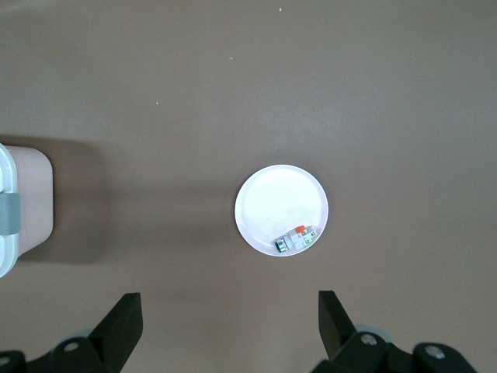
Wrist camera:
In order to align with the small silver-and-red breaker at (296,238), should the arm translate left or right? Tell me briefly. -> Right, no doubt.
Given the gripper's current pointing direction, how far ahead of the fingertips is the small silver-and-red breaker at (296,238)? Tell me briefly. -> It's 40.8 cm.
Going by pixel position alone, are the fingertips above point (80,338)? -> Yes.
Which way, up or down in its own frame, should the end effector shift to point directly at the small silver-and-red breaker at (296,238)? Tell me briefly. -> Move the gripper down.
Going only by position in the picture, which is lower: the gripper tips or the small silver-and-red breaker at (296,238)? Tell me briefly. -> The gripper tips are lower in the picture.
